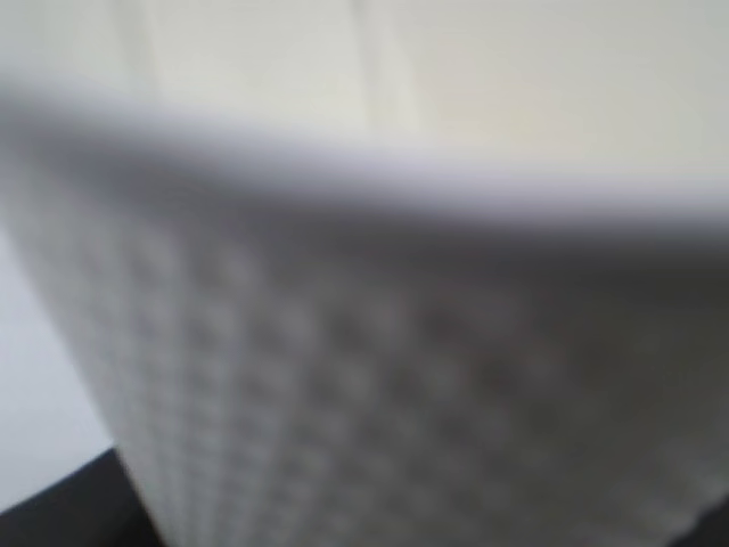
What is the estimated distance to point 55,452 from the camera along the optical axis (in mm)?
248

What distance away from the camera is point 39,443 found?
252 millimetres

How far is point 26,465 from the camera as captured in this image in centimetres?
24.2

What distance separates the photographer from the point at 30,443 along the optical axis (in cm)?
25.2

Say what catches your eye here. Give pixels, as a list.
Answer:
- blurred textured cup wall (376,365)

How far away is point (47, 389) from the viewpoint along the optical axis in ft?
0.923

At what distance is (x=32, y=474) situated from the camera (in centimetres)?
23.8

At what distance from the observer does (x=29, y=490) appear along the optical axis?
23.2 cm
